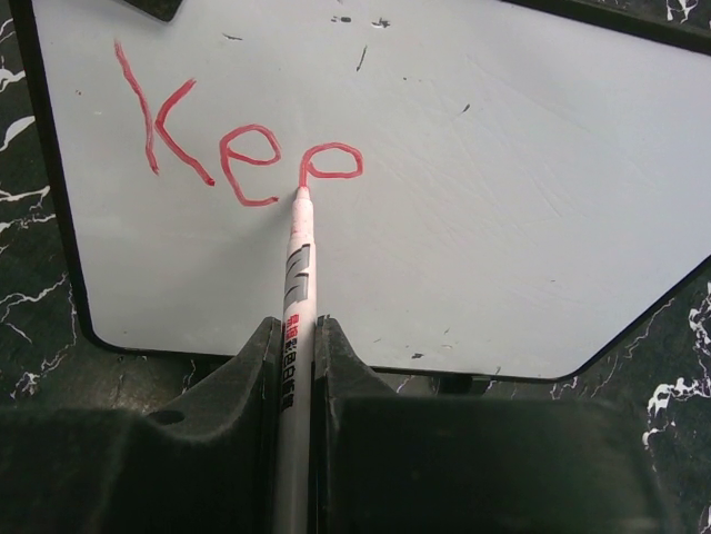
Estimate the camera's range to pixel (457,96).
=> Around 0.17 m.
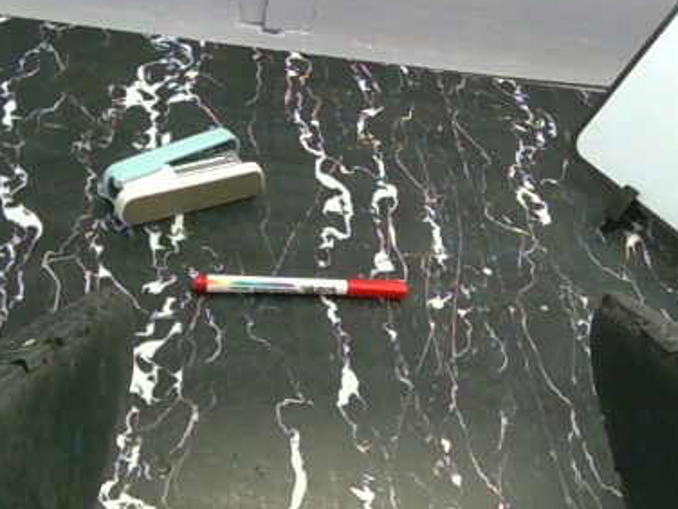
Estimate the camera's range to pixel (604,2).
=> Around 0.75 m.
